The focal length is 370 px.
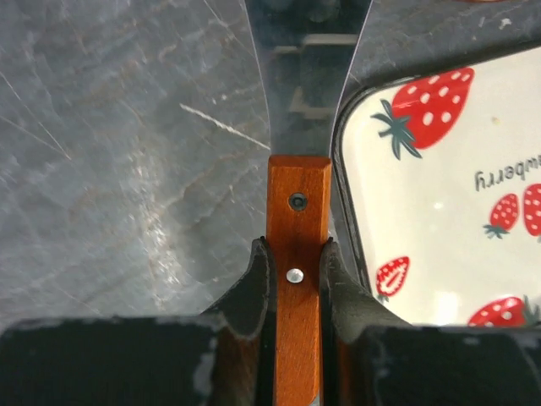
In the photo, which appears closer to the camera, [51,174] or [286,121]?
[286,121]

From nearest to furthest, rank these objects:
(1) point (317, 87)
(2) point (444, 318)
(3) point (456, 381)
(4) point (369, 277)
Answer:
1. (3) point (456, 381)
2. (1) point (317, 87)
3. (4) point (369, 277)
4. (2) point (444, 318)

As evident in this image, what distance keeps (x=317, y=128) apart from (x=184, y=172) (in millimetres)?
148

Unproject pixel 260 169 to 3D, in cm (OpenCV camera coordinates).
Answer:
(-0.6, -2.4, 26.1)

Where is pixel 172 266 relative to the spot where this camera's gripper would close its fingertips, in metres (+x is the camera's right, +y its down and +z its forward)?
(-0.081, 0.025, 0.117)

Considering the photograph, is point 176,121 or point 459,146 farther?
point 459,146

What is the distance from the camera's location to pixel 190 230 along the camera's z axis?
26.2 centimetres

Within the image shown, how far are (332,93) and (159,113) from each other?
6.08 inches

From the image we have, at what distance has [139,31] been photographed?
0.744 ft

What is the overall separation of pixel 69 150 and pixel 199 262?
0.109 m

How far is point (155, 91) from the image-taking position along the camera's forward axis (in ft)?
0.776

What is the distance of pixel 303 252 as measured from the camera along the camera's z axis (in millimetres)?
130

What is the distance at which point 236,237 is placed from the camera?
0.270m

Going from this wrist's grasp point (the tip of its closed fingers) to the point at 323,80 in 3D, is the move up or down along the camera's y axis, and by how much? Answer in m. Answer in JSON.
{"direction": "up", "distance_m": 0.058}

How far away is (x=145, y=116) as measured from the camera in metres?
0.239

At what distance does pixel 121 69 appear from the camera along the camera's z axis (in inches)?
9.07

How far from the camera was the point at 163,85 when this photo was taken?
23.7 cm

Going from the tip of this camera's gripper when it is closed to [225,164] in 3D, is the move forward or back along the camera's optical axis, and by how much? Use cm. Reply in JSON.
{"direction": "forward", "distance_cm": 10.7}

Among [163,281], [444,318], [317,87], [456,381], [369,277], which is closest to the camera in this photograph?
[456,381]

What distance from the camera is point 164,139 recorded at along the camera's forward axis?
244 mm

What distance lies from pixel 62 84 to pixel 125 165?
0.057m

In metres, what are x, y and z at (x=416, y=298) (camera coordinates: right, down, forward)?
(0.129, 0.084, 0.311)

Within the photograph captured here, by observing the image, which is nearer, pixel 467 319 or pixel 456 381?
pixel 456 381

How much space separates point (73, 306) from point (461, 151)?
12.25 inches

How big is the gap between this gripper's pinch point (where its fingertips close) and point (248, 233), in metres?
0.125

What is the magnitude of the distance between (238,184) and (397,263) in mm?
148

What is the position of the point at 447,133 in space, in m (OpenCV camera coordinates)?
(0.141, -0.056, 0.279)
